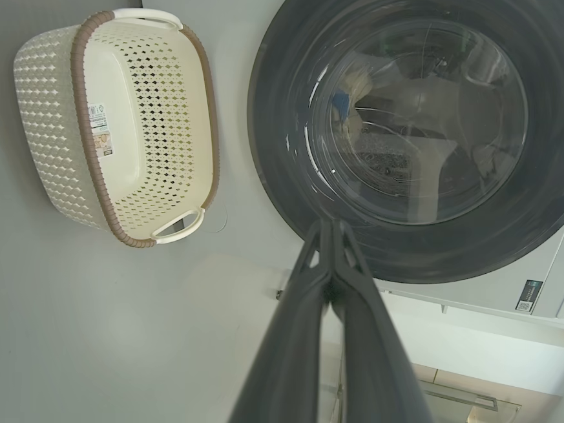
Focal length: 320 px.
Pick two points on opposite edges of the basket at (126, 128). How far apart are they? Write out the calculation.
Actual size ≈ 24.1 cm
Edges: (30, 149), (214, 110)
Apparent size = √((214 - 30)² + (149 - 110)²) = 188 px
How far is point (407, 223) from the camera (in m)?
0.510
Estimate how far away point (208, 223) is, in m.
0.604
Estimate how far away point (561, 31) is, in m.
0.351
